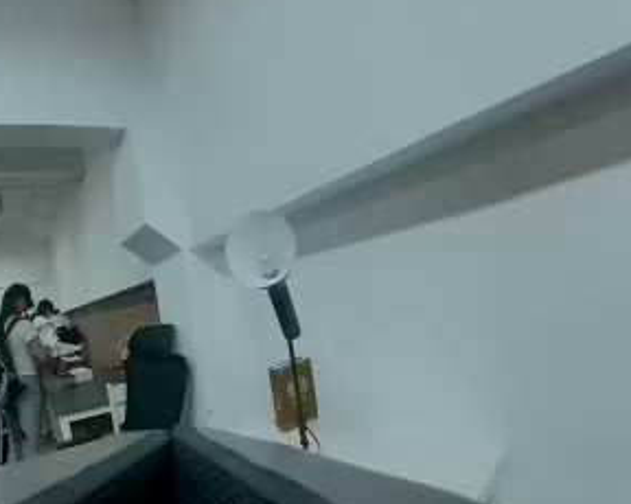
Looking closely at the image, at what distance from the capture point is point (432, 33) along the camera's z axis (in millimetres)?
672

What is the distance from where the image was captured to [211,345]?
1.37m

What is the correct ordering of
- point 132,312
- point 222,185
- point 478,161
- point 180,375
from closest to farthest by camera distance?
point 478,161 < point 222,185 < point 180,375 < point 132,312

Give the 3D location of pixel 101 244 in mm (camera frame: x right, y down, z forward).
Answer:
(-1887, -87, 2542)

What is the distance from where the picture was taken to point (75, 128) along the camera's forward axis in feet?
3.87

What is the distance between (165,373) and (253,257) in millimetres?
1030

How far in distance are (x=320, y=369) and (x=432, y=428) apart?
411mm

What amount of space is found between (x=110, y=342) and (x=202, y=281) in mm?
2665

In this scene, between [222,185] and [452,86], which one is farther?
[222,185]

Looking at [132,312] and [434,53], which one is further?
[132,312]

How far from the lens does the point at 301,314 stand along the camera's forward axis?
1.21 metres

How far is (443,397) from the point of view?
88.7 cm

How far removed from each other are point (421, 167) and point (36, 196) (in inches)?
183.61

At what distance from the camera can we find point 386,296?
99.4cm

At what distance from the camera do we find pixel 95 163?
2531mm

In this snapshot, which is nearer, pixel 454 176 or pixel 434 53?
pixel 434 53

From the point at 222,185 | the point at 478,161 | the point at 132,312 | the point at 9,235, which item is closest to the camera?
the point at 478,161

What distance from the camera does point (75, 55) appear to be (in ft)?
3.95

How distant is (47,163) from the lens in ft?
8.81

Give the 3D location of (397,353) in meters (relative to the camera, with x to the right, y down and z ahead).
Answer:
(0.243, 0.283, 0.974)

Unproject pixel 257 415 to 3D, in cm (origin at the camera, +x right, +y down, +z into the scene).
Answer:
(-22.0, 73.2, 139.2)

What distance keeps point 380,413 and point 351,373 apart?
150mm

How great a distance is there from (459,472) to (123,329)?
305.8 centimetres
